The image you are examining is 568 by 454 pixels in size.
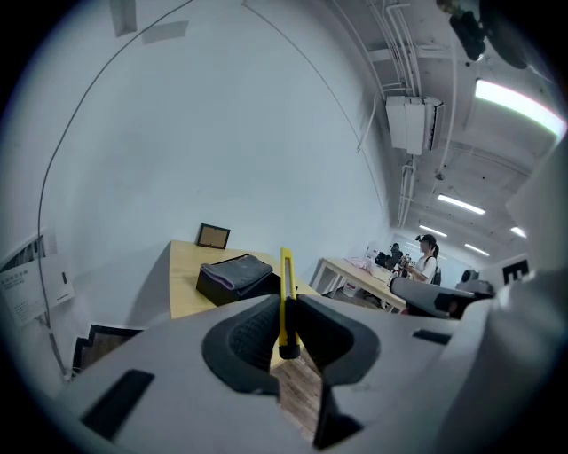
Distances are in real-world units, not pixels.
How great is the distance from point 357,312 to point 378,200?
3001 millimetres

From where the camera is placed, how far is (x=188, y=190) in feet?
1.61

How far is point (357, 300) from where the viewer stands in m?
2.33

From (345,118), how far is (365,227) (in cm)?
183.1

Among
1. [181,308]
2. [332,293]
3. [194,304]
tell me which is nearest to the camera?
[181,308]

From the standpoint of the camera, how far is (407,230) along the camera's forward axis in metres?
4.11

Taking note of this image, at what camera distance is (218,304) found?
300 millimetres

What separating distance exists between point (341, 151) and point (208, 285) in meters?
1.37

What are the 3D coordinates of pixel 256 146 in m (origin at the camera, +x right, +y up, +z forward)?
(-0.150, 0.420, 0.622)

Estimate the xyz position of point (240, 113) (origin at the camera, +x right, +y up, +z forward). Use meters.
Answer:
(-0.218, 0.548, 0.503)

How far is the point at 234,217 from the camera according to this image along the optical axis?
0.68m

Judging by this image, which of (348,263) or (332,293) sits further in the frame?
(332,293)

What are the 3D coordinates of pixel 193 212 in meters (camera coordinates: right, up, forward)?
(-0.415, 0.070, 0.534)

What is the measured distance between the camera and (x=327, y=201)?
3.895ft

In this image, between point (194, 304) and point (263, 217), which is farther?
point (263, 217)

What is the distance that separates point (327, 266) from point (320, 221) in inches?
21.24

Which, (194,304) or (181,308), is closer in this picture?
(181,308)

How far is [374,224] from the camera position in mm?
2707

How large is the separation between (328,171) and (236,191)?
0.80 m

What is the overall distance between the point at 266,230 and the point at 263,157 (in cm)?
43.6

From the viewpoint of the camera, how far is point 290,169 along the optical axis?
80.6cm

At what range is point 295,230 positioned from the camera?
1.01m

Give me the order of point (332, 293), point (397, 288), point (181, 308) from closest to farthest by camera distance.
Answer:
point (397, 288) → point (181, 308) → point (332, 293)
